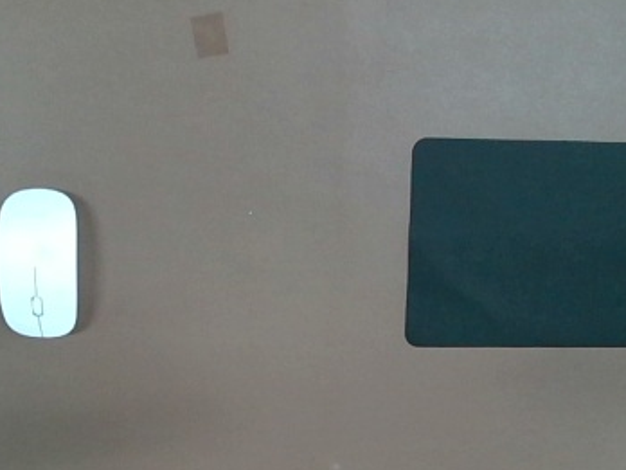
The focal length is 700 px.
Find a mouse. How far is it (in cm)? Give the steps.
Pixel: (38, 229)
Edges: (37, 189), (37, 337)
Span in the image = 337 - 189 = 148 px
Physical span ≈ 11.1 cm
Distance from the camera = focal length · physical span / span in the image = 700 · 11.1 / 148 = 52.5 cm
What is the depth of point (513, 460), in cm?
57.6
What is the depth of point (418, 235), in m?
0.541
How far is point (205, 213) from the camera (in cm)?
53.1
